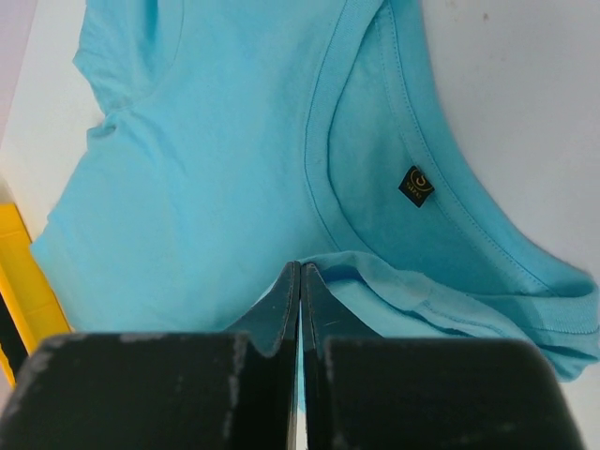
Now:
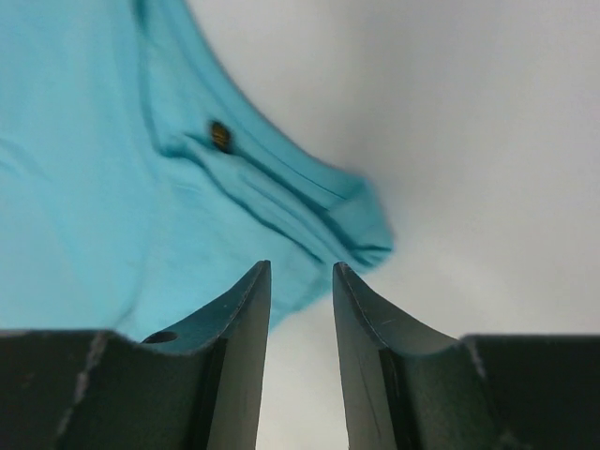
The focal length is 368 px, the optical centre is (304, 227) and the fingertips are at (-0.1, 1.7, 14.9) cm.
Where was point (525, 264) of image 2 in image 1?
out of view
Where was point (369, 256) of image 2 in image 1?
[570, 364]
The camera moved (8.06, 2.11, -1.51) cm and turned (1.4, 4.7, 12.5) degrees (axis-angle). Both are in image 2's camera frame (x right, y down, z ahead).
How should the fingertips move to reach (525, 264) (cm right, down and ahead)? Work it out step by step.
In image 1: out of view, so can't triangulate
Estimated depth ≈ 16.8 cm
Right of the camera = (x − centre x) × depth ÷ focal length = (525 − 304) × 16.8 ÷ 368 = 10.1 cm
Down from the camera = (y − centre y) × depth ÷ focal length = (264 − 227) × 16.8 ÷ 368 = 1.7 cm
From the fingertips = (right, down, depth) − fingertips = (10.1, 1.7, 16.8) − (-0.1, 1.7, 14.9) = (10.2, 0.0, 1.9) cm
Would the fingertips close on that exact spot? no
